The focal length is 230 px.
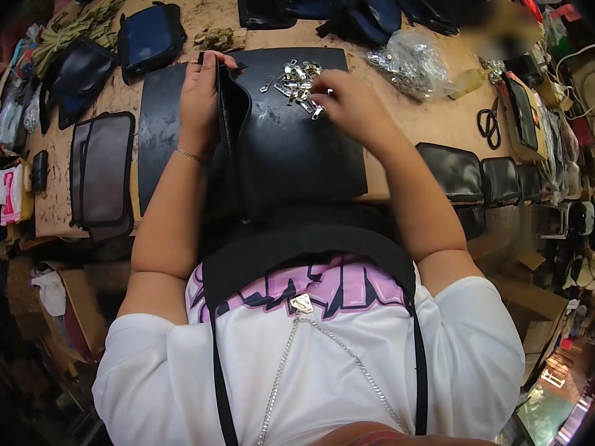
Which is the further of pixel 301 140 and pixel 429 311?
pixel 301 140

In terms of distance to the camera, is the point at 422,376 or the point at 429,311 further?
the point at 429,311

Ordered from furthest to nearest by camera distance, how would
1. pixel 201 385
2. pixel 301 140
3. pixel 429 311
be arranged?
pixel 301 140 > pixel 429 311 > pixel 201 385

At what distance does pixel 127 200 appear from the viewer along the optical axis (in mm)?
350

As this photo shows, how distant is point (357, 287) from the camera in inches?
8.05

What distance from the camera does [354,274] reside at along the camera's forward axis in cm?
21.3

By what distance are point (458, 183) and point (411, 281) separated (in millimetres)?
336

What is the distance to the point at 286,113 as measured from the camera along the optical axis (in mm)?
353

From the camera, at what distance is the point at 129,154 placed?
34.3 centimetres

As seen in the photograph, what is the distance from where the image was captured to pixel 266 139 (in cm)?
35.6

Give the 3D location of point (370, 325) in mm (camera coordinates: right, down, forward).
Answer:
(62, 89, 176)

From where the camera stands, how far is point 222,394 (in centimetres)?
13.7

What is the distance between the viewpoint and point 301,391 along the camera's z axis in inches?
5.84

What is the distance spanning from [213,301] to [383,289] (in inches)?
6.56

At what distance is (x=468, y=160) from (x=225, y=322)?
0.575 m

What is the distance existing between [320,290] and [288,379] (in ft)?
0.300

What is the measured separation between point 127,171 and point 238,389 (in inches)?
16.46

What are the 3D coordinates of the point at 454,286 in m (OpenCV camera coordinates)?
(0.173, 0.071, 0.202)

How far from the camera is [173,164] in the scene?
0.833 ft

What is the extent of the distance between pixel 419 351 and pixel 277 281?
0.489ft

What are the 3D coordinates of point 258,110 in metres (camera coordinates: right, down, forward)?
(-0.065, -0.189, 0.351)

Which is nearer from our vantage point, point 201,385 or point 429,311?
point 201,385

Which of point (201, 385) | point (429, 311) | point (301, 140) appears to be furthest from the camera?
point (301, 140)
